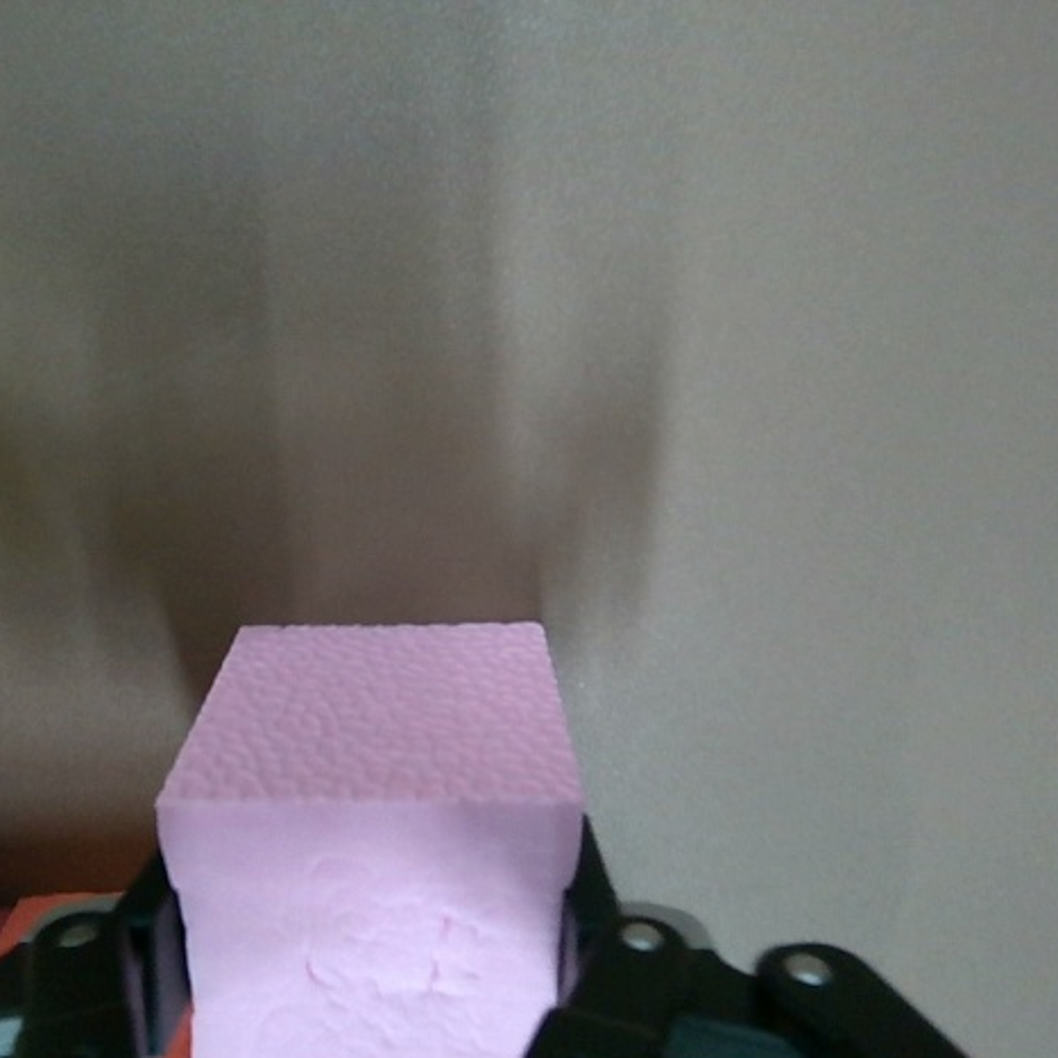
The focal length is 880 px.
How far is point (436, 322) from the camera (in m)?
0.156
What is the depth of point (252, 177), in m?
0.148
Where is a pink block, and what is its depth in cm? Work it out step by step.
Location: (372, 794)
Endpoints: (166, 855), (576, 855)
Apparent size = 576 - 166 = 410 px
Real size: about 5.8 cm
Distance from the camera = focal length * real size / apparent size = 880 * 5.8 / 410 = 12.4 cm
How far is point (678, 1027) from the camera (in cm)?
9.8
